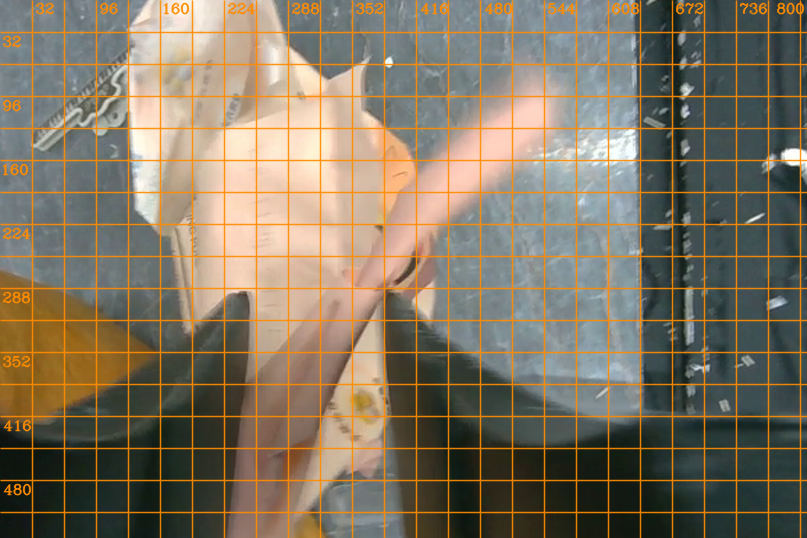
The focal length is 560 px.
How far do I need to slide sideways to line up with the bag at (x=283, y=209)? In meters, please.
Left: 0.010 m.
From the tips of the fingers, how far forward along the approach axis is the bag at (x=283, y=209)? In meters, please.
Around 0.031 m.
